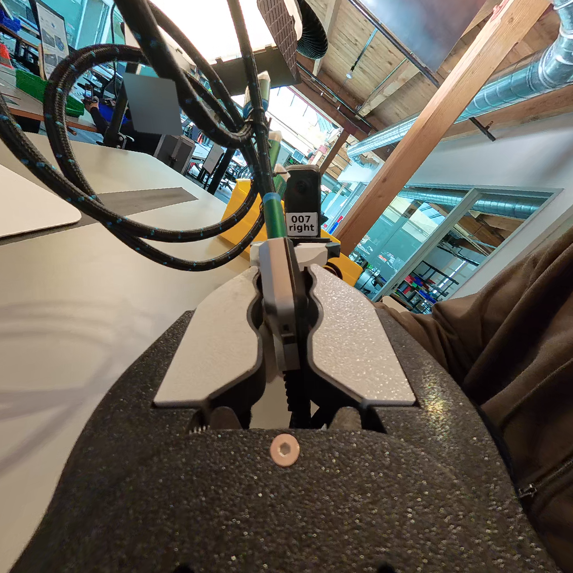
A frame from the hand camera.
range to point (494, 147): 111.8 inches
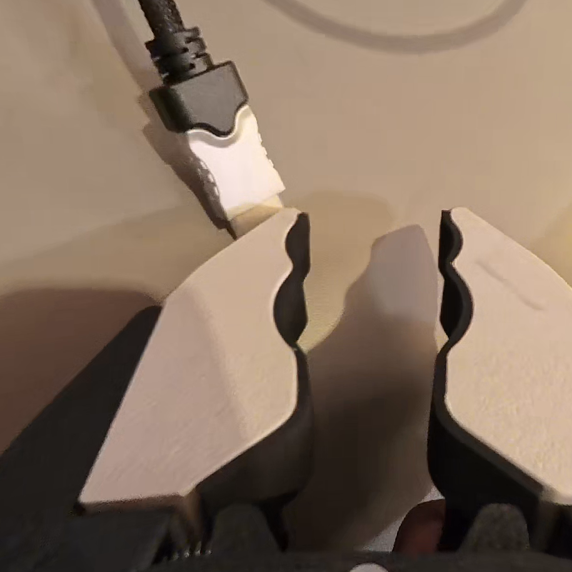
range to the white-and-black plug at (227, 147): 5.4 inches
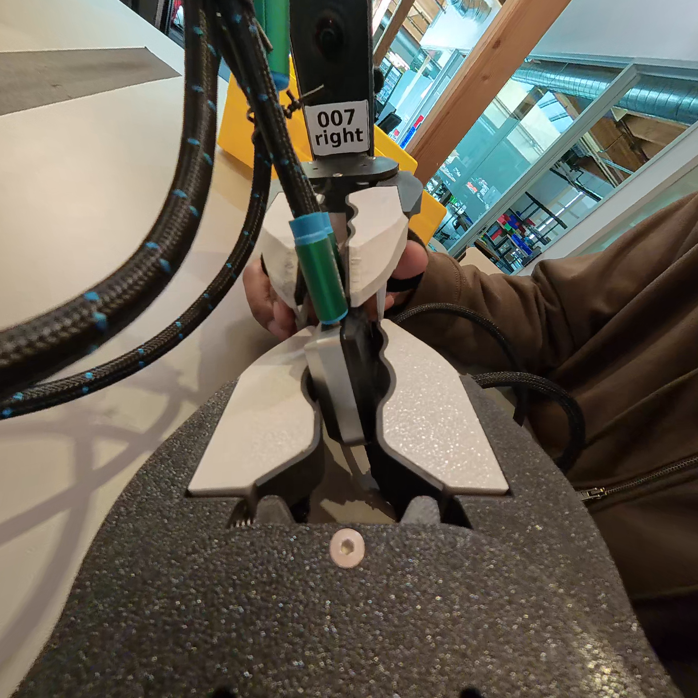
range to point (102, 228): 7.3 inches
